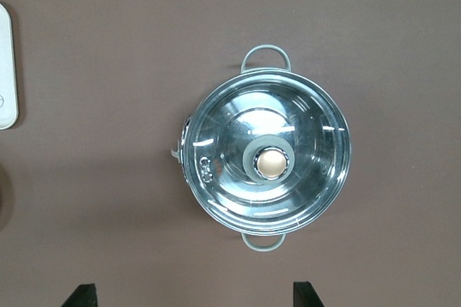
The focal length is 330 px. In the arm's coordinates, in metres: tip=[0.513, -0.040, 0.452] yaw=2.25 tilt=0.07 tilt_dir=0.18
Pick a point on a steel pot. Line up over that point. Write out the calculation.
Steel pot: at (263, 151)
Where the gripper would land: (216, 161)
Gap right in the image ≈ 0.065 m
Gap up in the image ≈ 0.031 m
Image right, in the arm's axes = (cos(yaw), sin(yaw)) = (cos(2.25), sin(2.25)) = (-0.628, 0.778)
Image up, in the arm's axes = (-sin(yaw), cos(yaw)) = (-0.778, -0.628)
Move = gap right * image right + gap up * image up = 0.065 * (-0.628, 0.778) + 0.031 * (-0.778, -0.628) = (-0.065, 0.031) m
New position = tip + move = (0.513, -0.040) + (-0.065, 0.031) = (0.448, -0.009) m
Distance to move = sqrt((-0.065)^2 + 0.031^2) = 0.072 m
Lined up before moving (within 0.02 m)? 0.072 >= 0.02, so no
